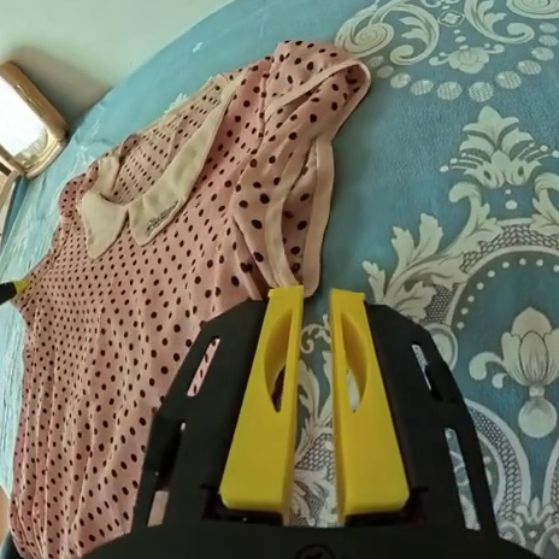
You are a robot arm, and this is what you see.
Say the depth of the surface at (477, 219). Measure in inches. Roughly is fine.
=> Approx. 7 in
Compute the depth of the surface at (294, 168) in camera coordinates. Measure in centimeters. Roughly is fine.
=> Approx. 27 cm
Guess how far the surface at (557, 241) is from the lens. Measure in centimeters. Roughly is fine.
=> Approx. 15 cm
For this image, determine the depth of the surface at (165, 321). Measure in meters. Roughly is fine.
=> Approx. 0.31 m
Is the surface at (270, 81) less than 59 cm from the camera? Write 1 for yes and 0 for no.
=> 1
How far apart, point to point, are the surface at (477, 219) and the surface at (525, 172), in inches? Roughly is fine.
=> Approx. 2 in
